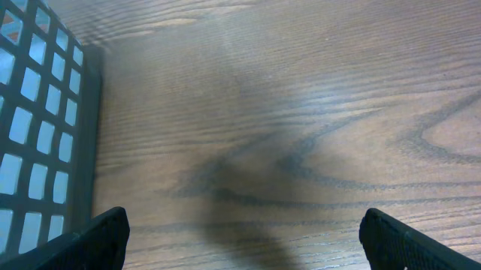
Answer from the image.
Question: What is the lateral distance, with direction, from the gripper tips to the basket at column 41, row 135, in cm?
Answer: Left by 15.6 cm.

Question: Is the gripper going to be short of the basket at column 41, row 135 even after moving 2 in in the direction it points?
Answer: Yes.

